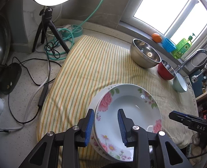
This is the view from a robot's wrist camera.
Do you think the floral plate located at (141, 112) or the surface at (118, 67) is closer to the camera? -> floral plate located at (141, 112)
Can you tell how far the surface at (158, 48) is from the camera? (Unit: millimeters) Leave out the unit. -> 476
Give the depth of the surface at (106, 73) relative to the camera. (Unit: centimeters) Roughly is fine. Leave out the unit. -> 27
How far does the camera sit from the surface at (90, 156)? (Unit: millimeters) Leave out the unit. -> 147
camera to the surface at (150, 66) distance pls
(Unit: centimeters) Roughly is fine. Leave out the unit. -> 30
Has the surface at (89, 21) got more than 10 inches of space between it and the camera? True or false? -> True.
